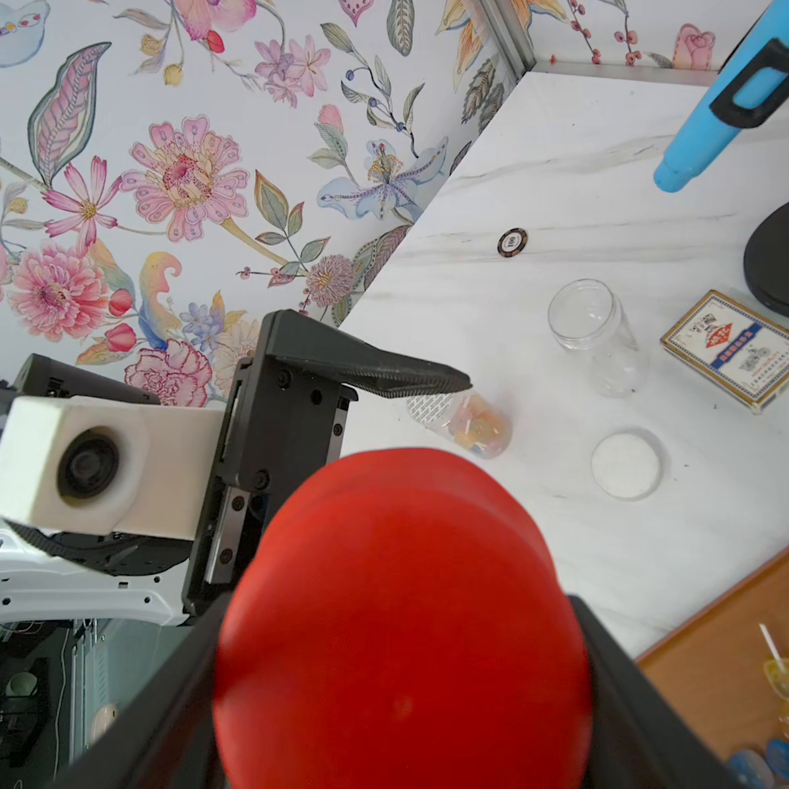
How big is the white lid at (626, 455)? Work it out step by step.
True size: about 6.0 cm
Endpoints: (625, 428), (630, 500)
Size in pixels = sqrt((630 - 625)^2 + (500 - 428)^2) = 72 px
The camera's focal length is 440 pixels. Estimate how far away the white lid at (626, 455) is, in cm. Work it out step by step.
Distance = focal length * true size / size in pixels = 440 * 6.0 / 72 = 36.7 cm
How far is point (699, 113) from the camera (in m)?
0.287
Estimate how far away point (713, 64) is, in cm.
50.1
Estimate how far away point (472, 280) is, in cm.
59.8
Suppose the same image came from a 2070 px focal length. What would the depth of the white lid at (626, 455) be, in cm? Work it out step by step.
Distance = focal length * true size / size in pixels = 2070 * 6.0 / 72 = 172.5 cm
